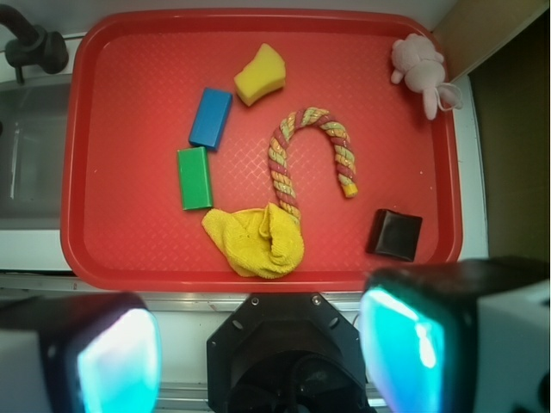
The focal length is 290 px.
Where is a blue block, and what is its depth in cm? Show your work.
Position in the image: (211, 119)
Edge pixels: (202, 145), (220, 90)
Apparent span = sqrt((220 - 202)^2 + (145 - 90)^2) = 58 px
Physical span ≈ 6.0 cm
Distance = focal length * physical span / apparent span = 290 * 6.0 / 58 = 30.0 cm
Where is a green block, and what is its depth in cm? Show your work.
Position in the image: (195, 179)
Edge pixels: (191, 148), (198, 209)
Apparent span = sqrt((198 - 191)^2 + (209 - 148)^2) = 61 px
Physical span ≈ 5.9 cm
Distance = focal length * physical span / apparent span = 290 * 5.9 / 61 = 28.0 cm
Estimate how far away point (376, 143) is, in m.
0.297
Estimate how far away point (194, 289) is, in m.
0.263
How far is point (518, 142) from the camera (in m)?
0.248
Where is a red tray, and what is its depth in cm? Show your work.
Position in the image: (130, 249)
Edge pixels: (65, 151), (455, 151)
Apparent span = 455 - 65 = 390 px
Physical span ≈ 39.4 cm
Distance = focal length * physical span / apparent span = 290 * 39.4 / 390 = 29.3 cm
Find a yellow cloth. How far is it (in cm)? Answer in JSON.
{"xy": [256, 239], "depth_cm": 26.9}
